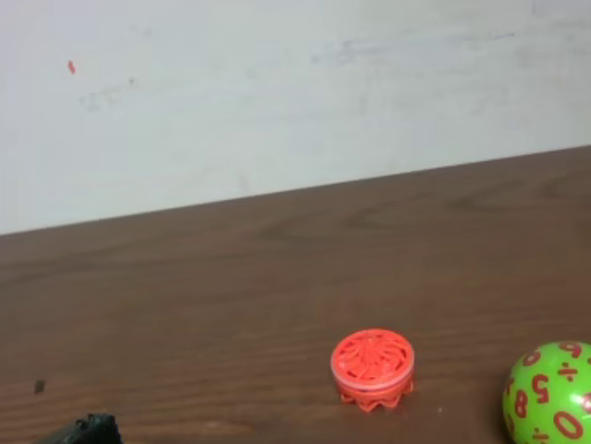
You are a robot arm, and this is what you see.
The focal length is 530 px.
<question>What's the straight distance from the ball at <573, 404> over to the orange disc at <370, 360> in centimeters? No need to be exact. Don't use digits.</question>
<answer>twelve centimetres</answer>
<question>how wide is the orange disc, more than 6.7 centimetres? Answer yes or no.</question>
<answer>no</answer>
<question>distance camera the orange disc
Use centimeters. No need to be exact. Don't use digits.</question>
<answer>thirty-two centimetres</answer>
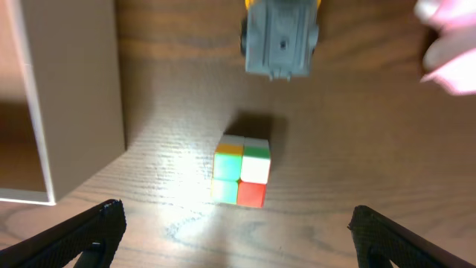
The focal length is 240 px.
<question>how wide is the multicoloured cube, more than 2.9 centimetres? Answer yes or no.</question>
<answer>yes</answer>
<question>distance camera the multicoloured cube
Use centimeters. No need to be exact. Don't use digits.</question>
<answer>twenty-one centimetres</answer>
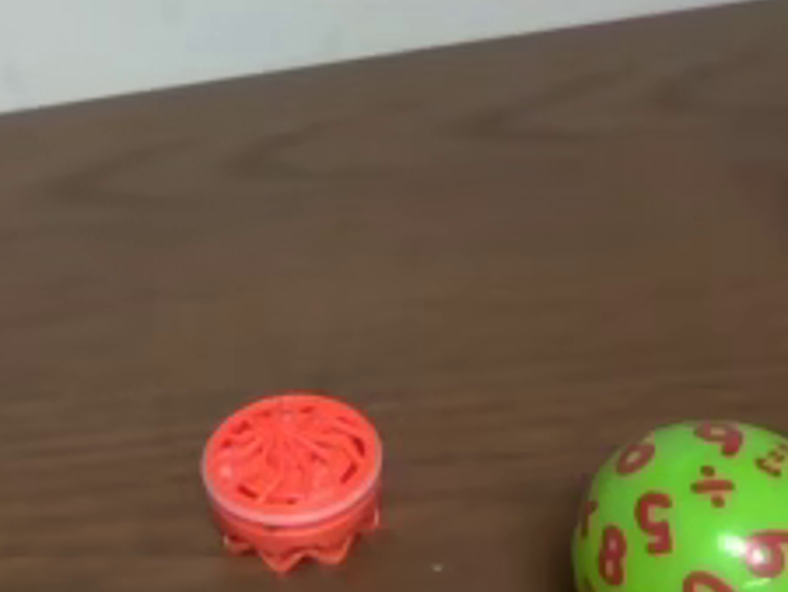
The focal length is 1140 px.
<question>distance camera the orange disc
Use centimeters. No need to be exact. Don't use digits.</question>
<answer>thirty-two centimetres</answer>
